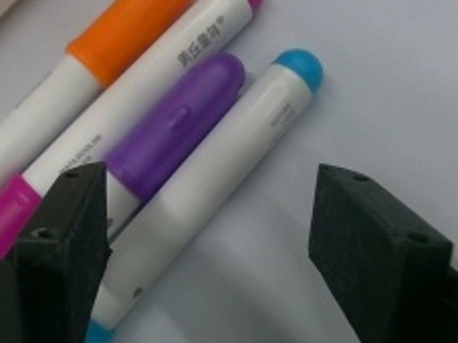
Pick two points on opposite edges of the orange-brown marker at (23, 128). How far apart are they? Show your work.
Real span ≈ 1.3 cm
Endpoints: (10, 115), (43, 148)
Apparent span = √((43 − 10)² + (148 − 115)²) = 47 px
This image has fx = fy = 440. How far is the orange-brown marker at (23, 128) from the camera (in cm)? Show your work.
Distance = focal length × real span / apparent span = 440 × 1.3 / 47 = 12.2 cm
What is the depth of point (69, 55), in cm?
13.1
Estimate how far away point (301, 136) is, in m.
0.127
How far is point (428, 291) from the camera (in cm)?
6.6
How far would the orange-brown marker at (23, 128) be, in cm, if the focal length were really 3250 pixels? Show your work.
Distance = focal length × real span / apparent span = 3250 × 1.3 / 47 = 89.9 cm
